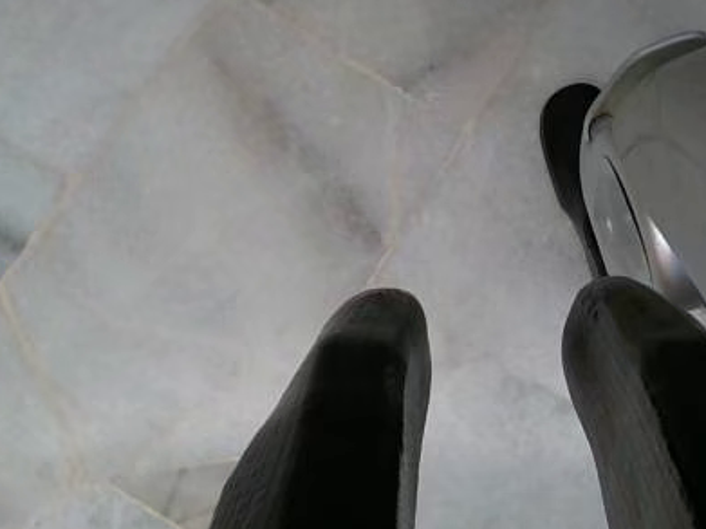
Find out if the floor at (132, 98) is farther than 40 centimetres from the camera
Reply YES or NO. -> YES
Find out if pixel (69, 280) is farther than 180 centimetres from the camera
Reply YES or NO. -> NO
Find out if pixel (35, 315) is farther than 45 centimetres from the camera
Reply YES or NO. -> YES
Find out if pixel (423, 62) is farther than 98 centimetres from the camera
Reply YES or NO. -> NO
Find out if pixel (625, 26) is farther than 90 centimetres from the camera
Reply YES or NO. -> NO
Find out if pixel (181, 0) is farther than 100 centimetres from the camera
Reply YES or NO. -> NO
